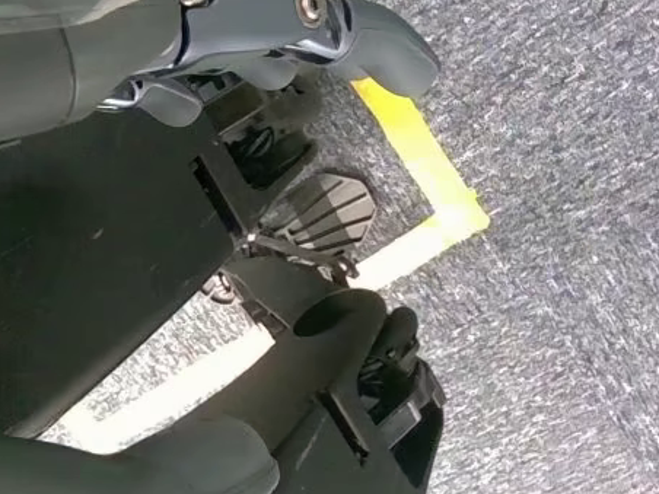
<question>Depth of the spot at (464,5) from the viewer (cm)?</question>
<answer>69.9 centimetres</answer>
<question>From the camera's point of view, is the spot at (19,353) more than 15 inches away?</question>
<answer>No</answer>
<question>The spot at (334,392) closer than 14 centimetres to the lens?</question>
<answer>No</answer>
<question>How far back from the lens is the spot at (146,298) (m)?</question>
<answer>0.211 metres</answer>
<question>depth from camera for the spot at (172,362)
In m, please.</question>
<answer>0.855 metres</answer>
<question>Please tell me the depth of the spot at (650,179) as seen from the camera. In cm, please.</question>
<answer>76.7 centimetres</answer>
